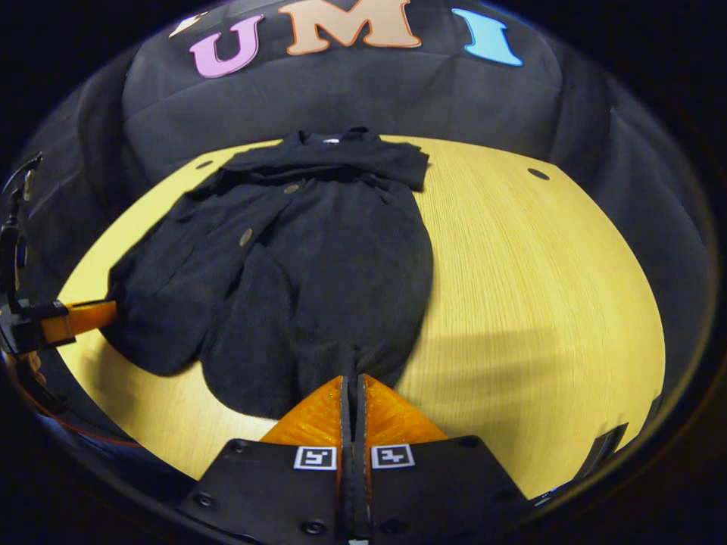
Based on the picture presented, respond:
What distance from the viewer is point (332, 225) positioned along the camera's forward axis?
28.3 centimetres

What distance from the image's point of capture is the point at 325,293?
21.8 cm

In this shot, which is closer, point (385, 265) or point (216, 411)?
point (216, 411)

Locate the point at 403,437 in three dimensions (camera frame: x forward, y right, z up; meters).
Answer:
(0.077, 0.018, -0.073)

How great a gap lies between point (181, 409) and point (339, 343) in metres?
0.167

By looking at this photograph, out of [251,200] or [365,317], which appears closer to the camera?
[365,317]

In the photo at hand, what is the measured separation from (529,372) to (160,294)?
38.9 centimetres

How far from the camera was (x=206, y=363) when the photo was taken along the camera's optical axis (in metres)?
0.171

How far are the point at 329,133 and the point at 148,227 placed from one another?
551 mm

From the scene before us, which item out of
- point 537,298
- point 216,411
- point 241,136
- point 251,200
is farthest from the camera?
point 241,136

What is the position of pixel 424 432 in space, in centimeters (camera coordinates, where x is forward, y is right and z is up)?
(8.1, 2.7, -7.3)

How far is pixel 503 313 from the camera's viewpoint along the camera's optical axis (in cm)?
20.9

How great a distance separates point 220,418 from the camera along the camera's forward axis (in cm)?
14.5

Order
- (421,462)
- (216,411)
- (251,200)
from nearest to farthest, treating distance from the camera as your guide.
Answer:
1. (421,462)
2. (216,411)
3. (251,200)

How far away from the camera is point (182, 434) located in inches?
4.98

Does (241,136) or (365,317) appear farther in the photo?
(241,136)

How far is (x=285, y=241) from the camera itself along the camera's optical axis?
273 millimetres

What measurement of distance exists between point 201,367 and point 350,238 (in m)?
0.212

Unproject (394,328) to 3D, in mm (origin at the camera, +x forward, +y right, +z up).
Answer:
(191, 25, -49)

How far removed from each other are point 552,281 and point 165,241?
20.52 inches

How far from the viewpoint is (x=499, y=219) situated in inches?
12.26

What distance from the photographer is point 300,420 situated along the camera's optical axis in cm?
8.9

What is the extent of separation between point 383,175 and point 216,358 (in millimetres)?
347
